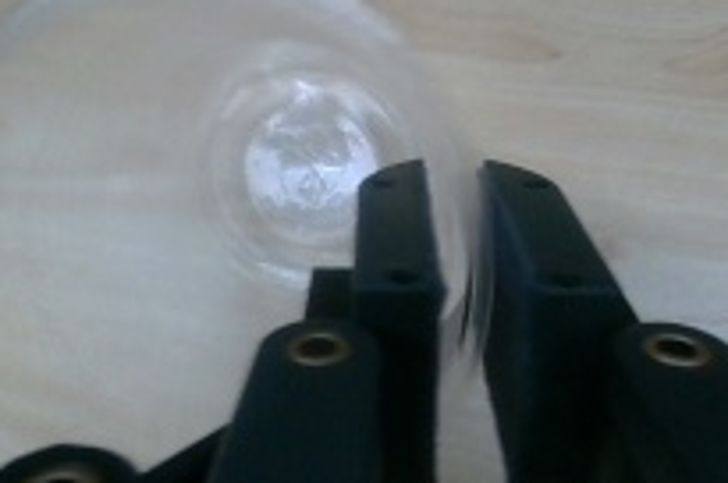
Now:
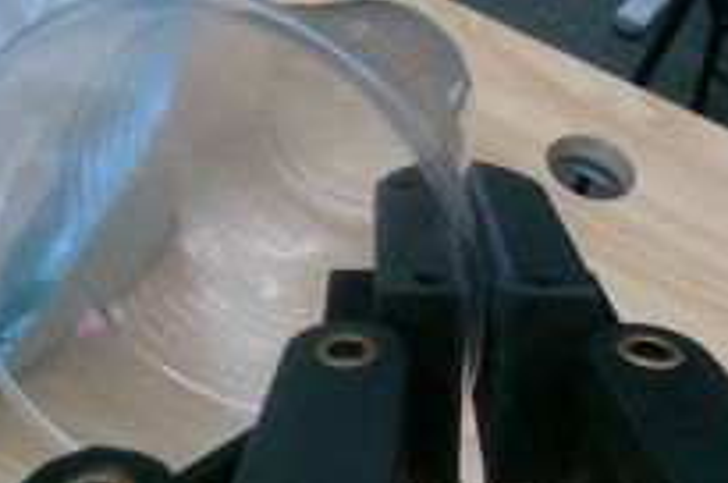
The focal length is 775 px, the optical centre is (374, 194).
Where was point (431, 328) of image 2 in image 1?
on the gripper
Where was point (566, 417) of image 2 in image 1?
on the gripper
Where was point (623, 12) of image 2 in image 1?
out of view
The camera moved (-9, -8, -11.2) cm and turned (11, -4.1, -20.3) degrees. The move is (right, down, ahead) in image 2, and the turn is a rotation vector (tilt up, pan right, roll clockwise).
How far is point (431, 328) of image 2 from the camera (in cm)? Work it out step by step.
In image 1: it moves with the camera, so can't triangulate
Depth ≈ 8.0 cm
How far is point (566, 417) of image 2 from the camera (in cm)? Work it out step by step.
In image 1: it moves with the camera, so can't triangulate
Depth ≈ 7.9 cm
